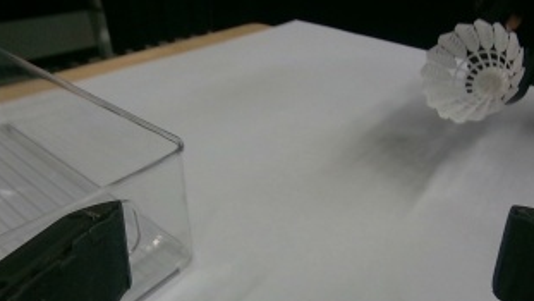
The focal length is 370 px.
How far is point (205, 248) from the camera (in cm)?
23.0
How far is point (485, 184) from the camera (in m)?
0.304
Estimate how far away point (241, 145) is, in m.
0.331
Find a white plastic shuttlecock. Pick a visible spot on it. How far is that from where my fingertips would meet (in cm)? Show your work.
Where the fingertips would meet: pixel (308, 228), depth ~ 11.4 cm
White plastic shuttlecock: pixel (473, 73), depth ~ 26.7 cm
Ahead = object depth - fingertip depth = 26.7 - 11.4 = 15.3 cm
Right of the fingertips ~ 13.2 cm
Down from the fingertips ~ -10.1 cm
Distance = sqrt(ahead**2 + right**2 + down**2) = sqrt(15.3**2 + 13.2**2 + (-10.1)**2) = 22.6 cm
